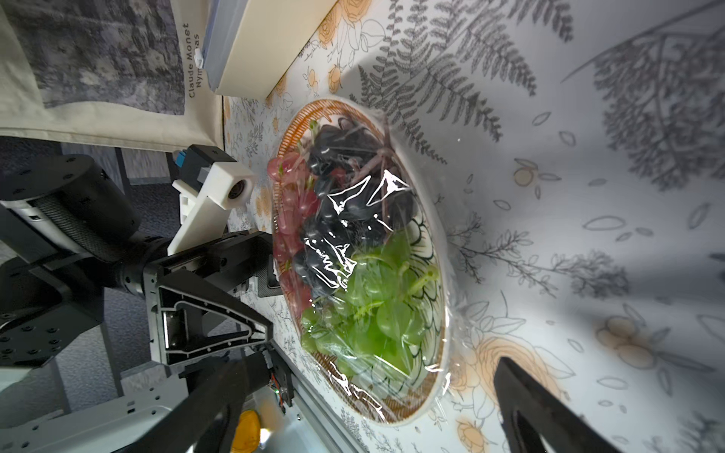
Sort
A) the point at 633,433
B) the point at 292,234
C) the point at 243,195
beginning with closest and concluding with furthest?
the point at 633,433, the point at 292,234, the point at 243,195

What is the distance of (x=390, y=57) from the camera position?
15.5 cm

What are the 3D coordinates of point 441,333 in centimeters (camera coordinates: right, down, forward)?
(3.5, 4.5, 11.7)

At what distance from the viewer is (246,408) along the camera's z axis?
614mm

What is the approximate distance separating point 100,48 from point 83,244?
0.301m

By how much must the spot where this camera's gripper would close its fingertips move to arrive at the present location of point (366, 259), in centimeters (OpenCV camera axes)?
(0.0, -3.5, 4.0)

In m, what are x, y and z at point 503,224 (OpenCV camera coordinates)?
(0.064, -0.002, 0.119)

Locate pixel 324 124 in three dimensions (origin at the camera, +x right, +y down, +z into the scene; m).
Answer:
(-0.025, -0.059, 0.154)

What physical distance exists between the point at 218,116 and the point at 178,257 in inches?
16.24

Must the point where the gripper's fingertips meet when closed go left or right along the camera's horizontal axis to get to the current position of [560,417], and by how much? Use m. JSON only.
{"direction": "right", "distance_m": 0.051}

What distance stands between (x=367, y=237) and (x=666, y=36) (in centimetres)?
12.0

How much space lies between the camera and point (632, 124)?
82 millimetres

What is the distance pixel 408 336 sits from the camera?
132mm

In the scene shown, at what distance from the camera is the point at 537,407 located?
7.2cm

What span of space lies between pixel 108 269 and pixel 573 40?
13.60 inches

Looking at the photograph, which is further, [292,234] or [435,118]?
[292,234]

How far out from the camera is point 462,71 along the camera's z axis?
122 millimetres

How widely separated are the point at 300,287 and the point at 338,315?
0.048 meters

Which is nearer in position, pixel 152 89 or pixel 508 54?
pixel 508 54

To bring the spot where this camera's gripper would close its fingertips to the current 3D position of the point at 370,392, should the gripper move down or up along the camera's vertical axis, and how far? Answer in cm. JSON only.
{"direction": "down", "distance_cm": 4.4}

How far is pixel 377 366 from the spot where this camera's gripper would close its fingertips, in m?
0.059

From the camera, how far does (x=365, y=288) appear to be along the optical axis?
0.139 metres

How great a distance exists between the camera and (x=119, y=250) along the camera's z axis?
0.734ft

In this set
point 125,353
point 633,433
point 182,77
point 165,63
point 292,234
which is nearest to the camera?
point 633,433

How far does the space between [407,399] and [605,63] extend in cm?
15.7

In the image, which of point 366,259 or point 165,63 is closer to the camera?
point 366,259

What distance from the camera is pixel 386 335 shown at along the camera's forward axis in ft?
0.455
